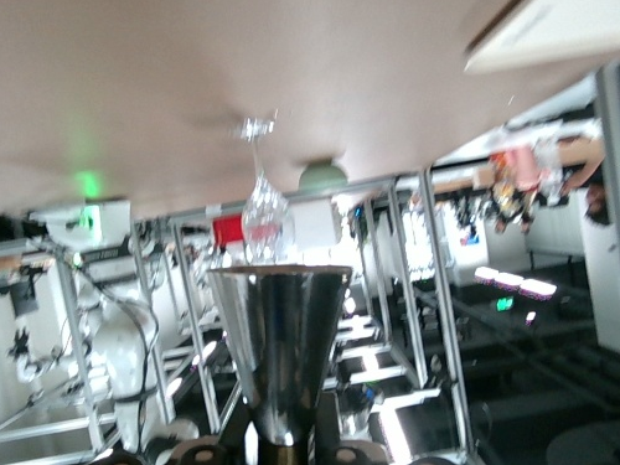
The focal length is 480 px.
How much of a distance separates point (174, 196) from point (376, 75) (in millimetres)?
922

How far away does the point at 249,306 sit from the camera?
0.401ft

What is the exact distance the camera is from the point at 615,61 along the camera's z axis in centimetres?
66.7

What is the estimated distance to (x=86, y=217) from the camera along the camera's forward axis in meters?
1.148

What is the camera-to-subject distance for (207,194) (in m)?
1.463

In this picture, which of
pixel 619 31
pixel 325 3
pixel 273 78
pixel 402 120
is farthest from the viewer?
pixel 402 120

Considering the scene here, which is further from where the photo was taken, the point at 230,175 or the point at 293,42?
the point at 230,175

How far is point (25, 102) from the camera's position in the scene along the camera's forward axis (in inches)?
17.47

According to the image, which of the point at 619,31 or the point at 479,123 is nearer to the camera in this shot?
the point at 619,31

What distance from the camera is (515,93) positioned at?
78.5 cm

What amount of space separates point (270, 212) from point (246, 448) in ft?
1.865

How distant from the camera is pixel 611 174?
27.66 inches

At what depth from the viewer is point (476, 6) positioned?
0.410 metres

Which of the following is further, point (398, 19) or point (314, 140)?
point (314, 140)

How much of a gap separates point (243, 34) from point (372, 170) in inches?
49.41

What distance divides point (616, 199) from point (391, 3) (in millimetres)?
521

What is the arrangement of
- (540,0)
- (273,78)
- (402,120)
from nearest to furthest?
(540,0), (273,78), (402,120)

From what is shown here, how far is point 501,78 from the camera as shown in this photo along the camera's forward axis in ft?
2.208

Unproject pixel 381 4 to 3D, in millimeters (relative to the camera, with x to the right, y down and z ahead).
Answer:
(55, -175, 376)

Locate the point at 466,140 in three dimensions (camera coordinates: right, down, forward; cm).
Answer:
(41.3, -24.1, 126.9)

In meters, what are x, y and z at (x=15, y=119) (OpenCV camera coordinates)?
(-0.293, -0.112, 0.483)

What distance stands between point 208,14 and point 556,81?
0.608 metres

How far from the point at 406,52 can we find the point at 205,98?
0.713 ft
